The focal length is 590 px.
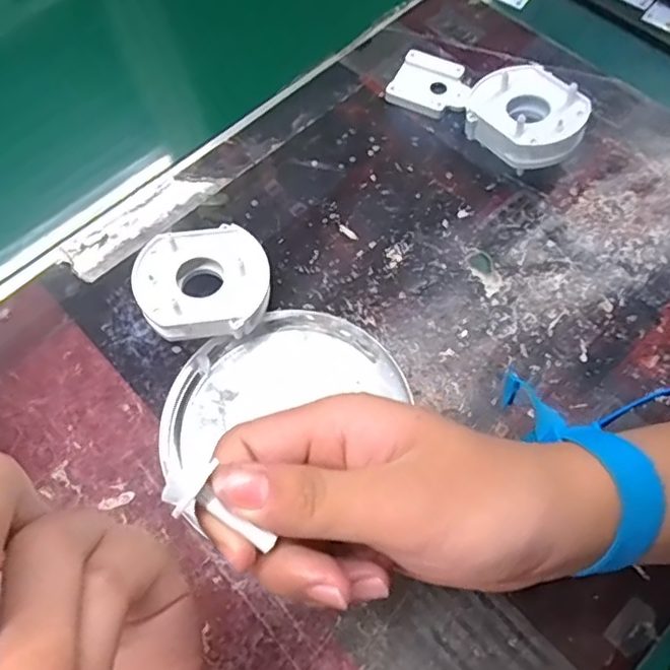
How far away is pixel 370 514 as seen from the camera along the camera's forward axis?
7.09 inches

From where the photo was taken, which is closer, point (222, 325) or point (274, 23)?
point (222, 325)

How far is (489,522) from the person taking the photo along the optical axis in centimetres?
18.3

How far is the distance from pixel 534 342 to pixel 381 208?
0.12 meters

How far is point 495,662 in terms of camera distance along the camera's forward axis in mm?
264

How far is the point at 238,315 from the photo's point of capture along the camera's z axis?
0.31 m

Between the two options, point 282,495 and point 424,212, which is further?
point 424,212

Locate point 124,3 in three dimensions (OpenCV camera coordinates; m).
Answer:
(-0.288, -0.453, 0.804)

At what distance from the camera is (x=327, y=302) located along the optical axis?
0.34 meters

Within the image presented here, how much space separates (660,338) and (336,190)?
209 mm

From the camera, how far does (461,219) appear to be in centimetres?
36.2

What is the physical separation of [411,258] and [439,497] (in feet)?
0.65

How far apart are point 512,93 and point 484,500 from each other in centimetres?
27.5

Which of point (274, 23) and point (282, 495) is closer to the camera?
point (282, 495)

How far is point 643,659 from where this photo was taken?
26.3cm

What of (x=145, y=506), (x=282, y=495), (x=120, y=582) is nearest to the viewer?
(x=120, y=582)

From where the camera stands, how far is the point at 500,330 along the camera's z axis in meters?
0.33

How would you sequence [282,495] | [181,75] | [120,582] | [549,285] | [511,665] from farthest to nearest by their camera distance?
[181,75]
[549,285]
[511,665]
[282,495]
[120,582]

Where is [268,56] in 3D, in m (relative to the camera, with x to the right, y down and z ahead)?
(-0.098, -0.409, 0.862)

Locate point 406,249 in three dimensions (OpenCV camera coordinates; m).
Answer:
(0.043, -0.052, 0.357)

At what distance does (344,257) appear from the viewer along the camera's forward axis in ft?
1.17

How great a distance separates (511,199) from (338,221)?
109 millimetres

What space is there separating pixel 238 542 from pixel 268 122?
30.7 cm
